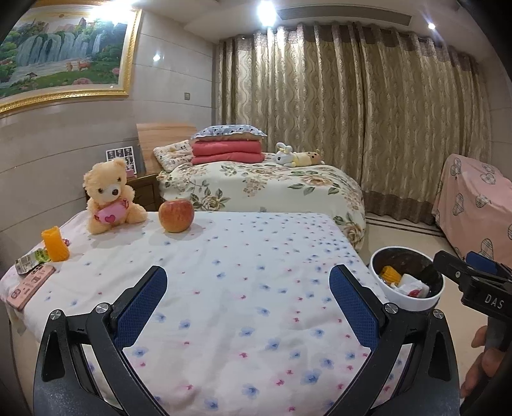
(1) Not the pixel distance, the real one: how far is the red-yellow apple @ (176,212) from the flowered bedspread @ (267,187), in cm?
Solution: Close to 73.0 centimetres.
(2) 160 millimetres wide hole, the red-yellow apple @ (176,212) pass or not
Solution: Yes.
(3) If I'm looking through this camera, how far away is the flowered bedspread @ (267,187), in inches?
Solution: Somewhere near 43.2 inches.
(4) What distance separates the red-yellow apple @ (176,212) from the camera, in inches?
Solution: That's 17.2 inches.
